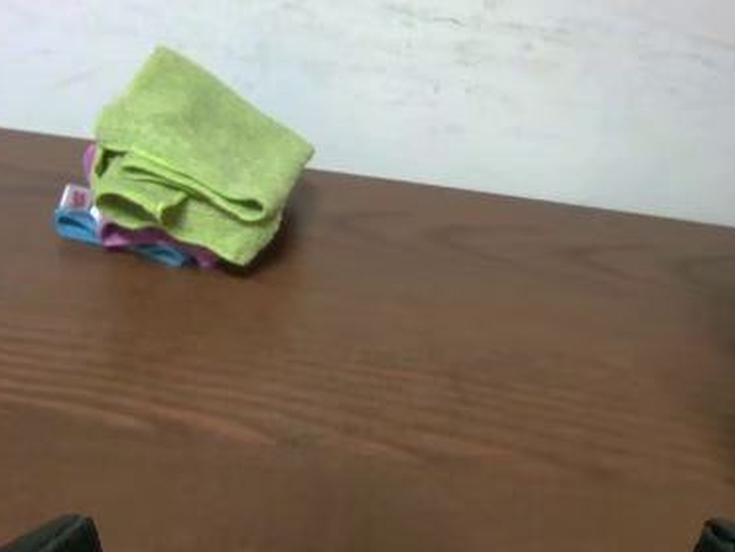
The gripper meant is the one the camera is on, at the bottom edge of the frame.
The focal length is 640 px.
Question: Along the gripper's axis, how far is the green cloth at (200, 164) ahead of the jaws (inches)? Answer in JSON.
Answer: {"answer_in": 13.3}

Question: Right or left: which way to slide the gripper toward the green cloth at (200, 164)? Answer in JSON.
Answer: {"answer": "left"}

